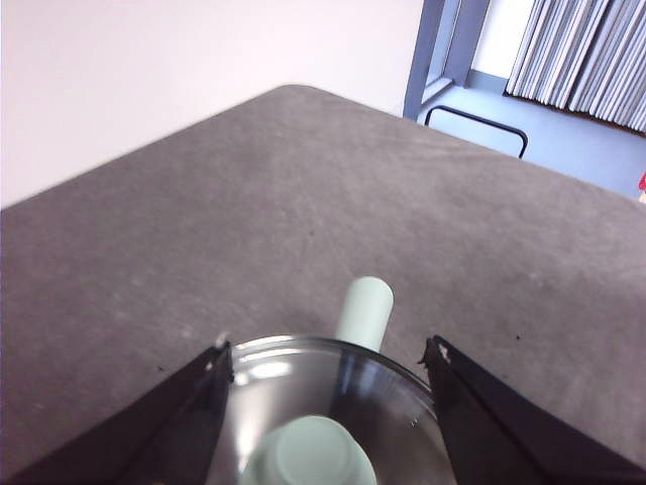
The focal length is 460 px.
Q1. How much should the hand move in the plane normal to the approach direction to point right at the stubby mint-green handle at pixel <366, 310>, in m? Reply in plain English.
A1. Aligning the claw with the stubby mint-green handle at pixel <366, 310> in the gripper's own frame takes 0.022 m to the right and 0.071 m down.

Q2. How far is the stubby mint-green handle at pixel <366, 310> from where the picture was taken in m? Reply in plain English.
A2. In this image, the depth of the stubby mint-green handle at pixel <366, 310> is roughly 0.291 m.

